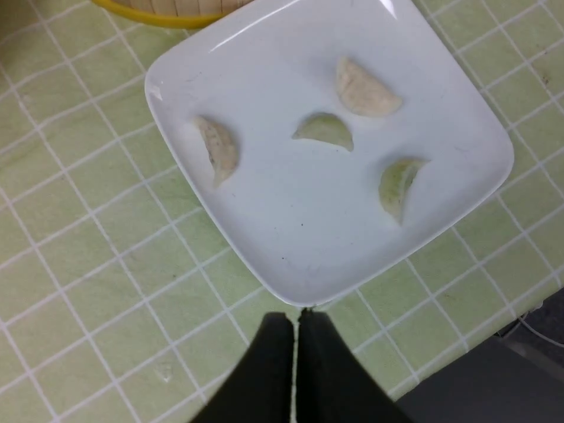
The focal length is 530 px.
From the viewpoint of this photo, point (464, 132) is 442 millimeters away.
The distance between the lens and point (340, 344) is 98 millimeters.
From the lens, point (125, 171) is about 419 millimeters away.
Along the camera's viewing axis, point (60, 49) is 435 millimeters out.
